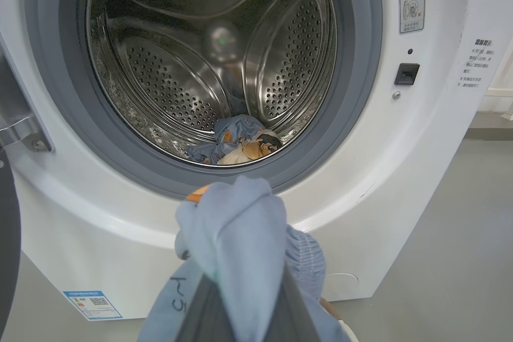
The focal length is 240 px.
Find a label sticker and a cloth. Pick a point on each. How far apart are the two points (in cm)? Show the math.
Label sticker: pixel (415, 25), depth ≈ 21.9 cm
Cloth: pixel (240, 130), depth ≈ 54.6 cm
Offset in the image plane ≈ 19.2 cm
Depth offset = 54.6 − 21.9 = 32.7 cm
Distance = √(offset in the image plane² + depth offset²) = √(19.2² + 32.7²) = 37.9 cm
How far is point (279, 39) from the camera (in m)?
0.504
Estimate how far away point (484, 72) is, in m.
0.234
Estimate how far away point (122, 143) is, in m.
0.279
